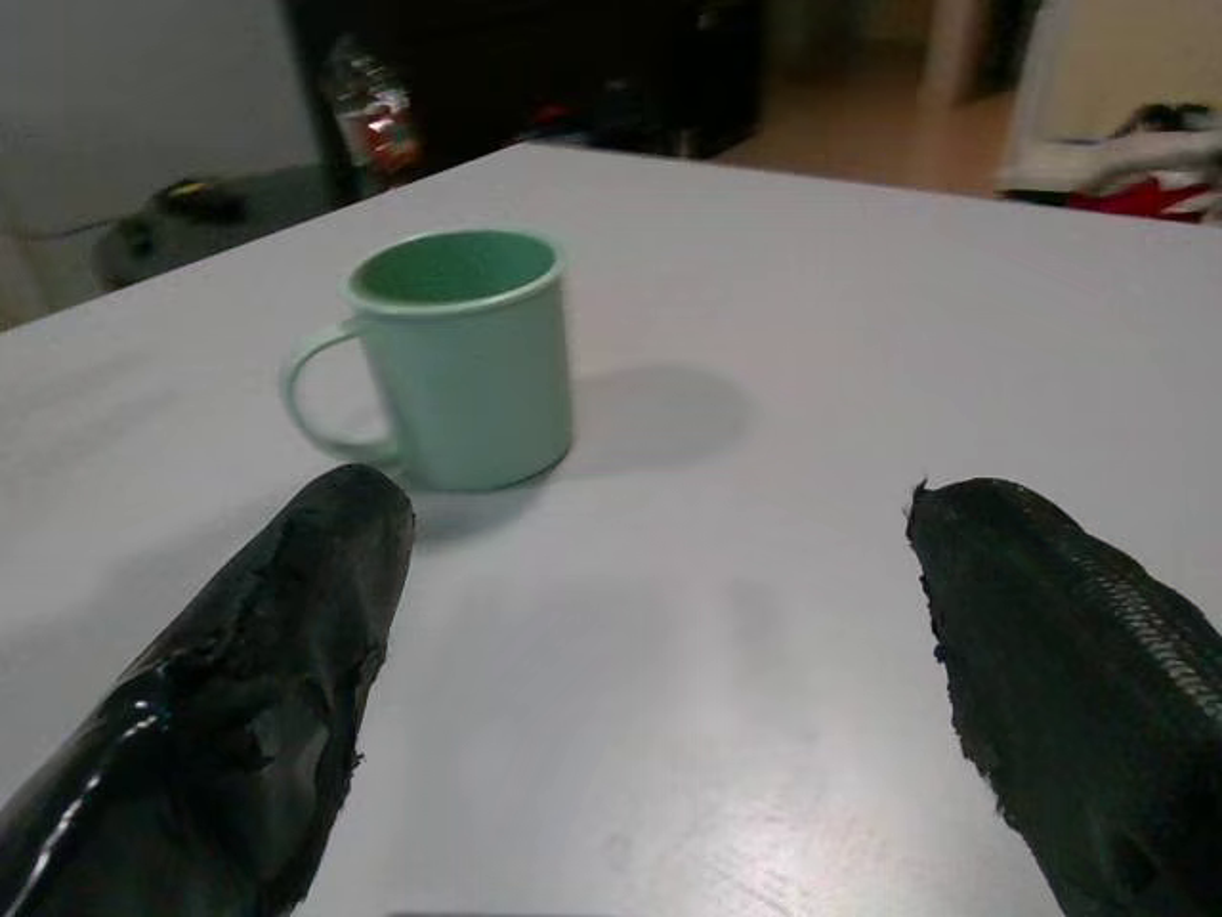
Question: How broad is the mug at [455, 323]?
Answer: approximately 10.4 cm

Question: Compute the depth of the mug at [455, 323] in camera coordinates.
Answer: approximately 26.2 cm

